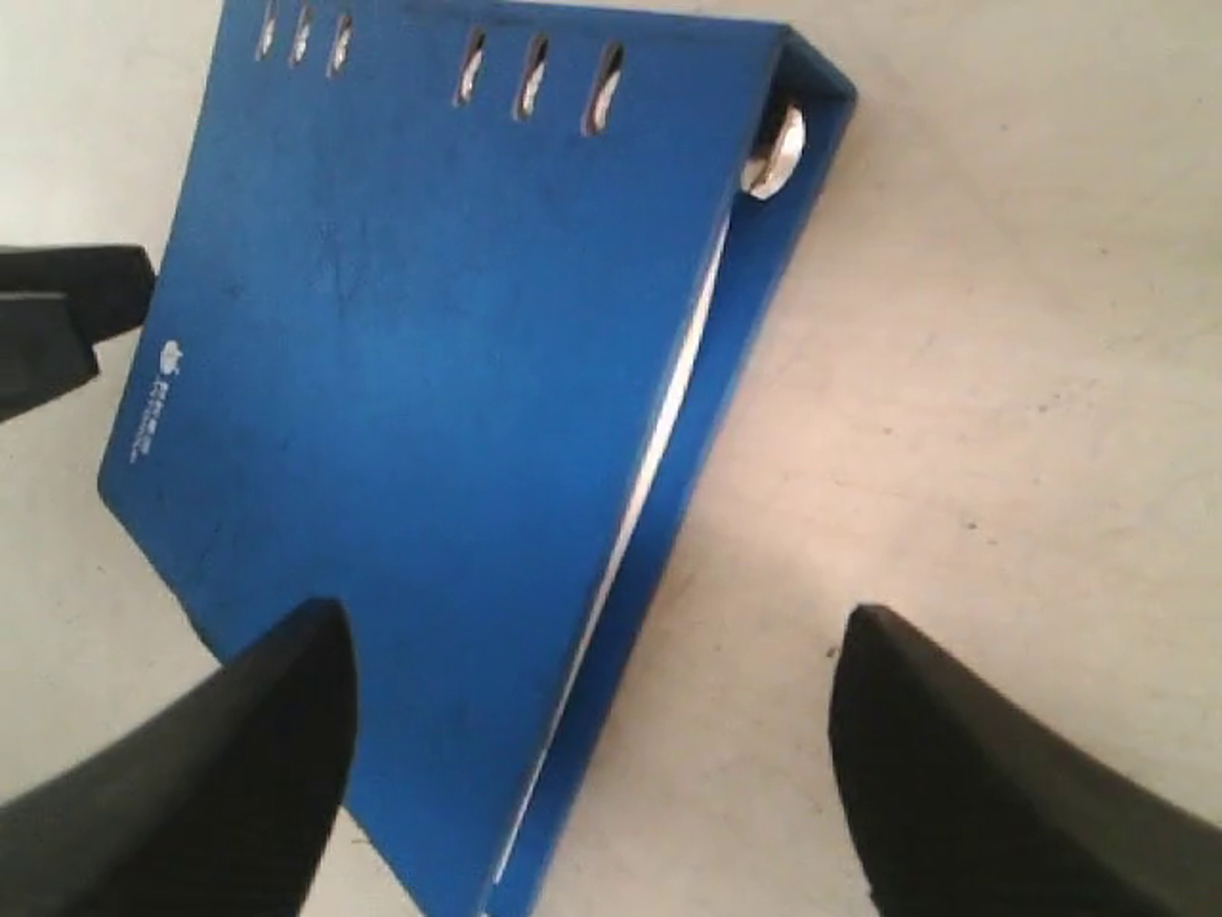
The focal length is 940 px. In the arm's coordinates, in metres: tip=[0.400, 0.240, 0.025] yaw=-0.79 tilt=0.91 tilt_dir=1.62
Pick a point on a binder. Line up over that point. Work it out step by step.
Binder: pixel (472, 268)
Where the gripper would land: (743, 662)
Error right in the image ≈ -0.043 m
Error up in the image ≈ 0.067 m
Image right, in the arm's axes = (cos(yaw), sin(yaw)) = (cos(-0.79), sin(-0.79)) = (0.704, -0.710)
Image up, in the arm's axes = (-sin(yaw), cos(yaw)) = (0.710, 0.704)
Move = error right × image right + error up × image up = -0.043 × (0.704, -0.710) + 0.067 × (0.710, 0.704) = (0.017, 0.078) m
Goal = tip + move = (0.400, 0.240) + (0.017, 0.078) = (0.417, 0.318) m
Length of the move = √(0.017² + 0.078²) = 0.080 m
Lined up to begin with (within 0.02 m)? 0.080 ≥ 0.02, so no
